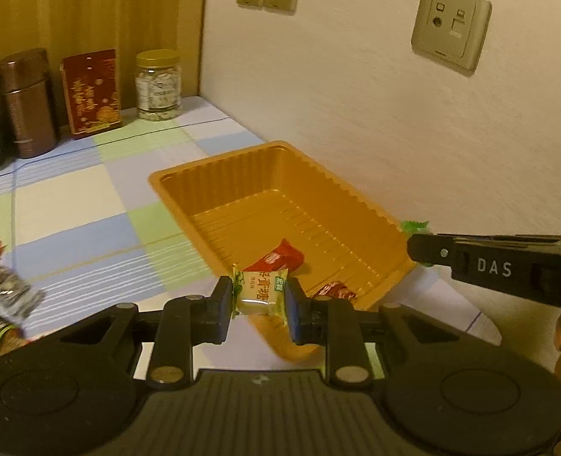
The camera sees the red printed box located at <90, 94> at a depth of 47 centimeters.
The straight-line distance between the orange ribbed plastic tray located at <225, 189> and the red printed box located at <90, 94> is 34 centimeters.
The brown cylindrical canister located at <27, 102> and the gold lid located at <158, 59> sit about 27 centimeters from each other.
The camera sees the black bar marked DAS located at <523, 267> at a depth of 10 centimeters.
